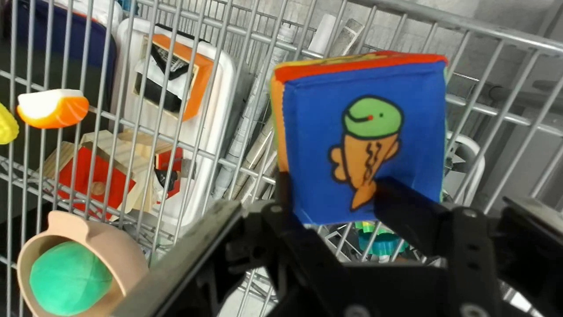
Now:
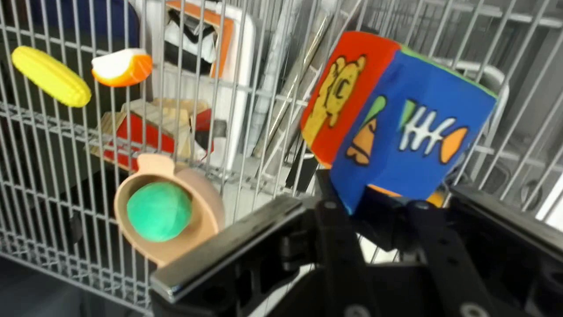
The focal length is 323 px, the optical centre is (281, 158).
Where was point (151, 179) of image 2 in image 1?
[64, 239]
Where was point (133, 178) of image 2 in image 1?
[42, 237]
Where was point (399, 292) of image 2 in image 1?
on the gripper
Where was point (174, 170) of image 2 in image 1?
[88, 234]
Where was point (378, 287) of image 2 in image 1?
on the gripper
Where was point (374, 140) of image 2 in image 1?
moved
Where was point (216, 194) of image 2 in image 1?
[138, 266]
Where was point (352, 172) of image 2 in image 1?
moved
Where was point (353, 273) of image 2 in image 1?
on the gripper
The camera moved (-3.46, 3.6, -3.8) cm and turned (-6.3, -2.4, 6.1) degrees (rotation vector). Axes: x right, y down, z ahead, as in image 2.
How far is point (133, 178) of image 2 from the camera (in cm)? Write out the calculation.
In image 1: (42, 237)
Lens distortion: small
With the camera's turn undone = (42, 237) rotated by (6.3, 2.4, -6.1) degrees = (75, 221)
Disparity in x = 75 - 133 = -58 px
Pixels from centre = 75 - 281 = -206 px
Depth = (focal length * move right - pixels from centre * move ahead) / disparity = (323 * (-3.46) - (-206) * (-3.8)) / (-58) = (-1117.58 - 782.8) / (-58) = -1900.38 / (-58) = 32.8 cm
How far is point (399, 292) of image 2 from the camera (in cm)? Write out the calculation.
In image 1: it moves with the camera, so can't triangulate
Depth by eye ≈ 8.4 cm
